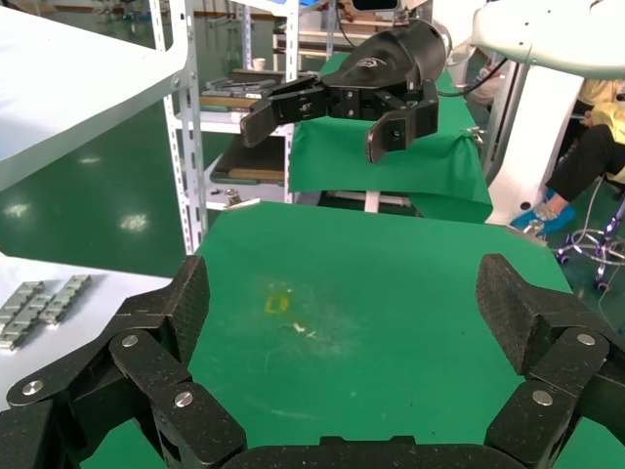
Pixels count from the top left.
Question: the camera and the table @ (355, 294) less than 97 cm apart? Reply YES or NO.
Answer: YES

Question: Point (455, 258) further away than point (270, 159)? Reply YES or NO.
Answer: NO

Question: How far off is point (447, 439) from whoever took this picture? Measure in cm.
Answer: 43.4 cm

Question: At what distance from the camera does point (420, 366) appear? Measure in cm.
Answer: 51.0 cm

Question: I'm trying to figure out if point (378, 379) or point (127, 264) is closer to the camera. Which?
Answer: Point (378, 379)

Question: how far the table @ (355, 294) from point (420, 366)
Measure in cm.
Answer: 14.2 cm

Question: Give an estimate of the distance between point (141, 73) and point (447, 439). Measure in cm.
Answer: 52.9 cm

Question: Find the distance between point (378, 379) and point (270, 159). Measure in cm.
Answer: 159.8 cm

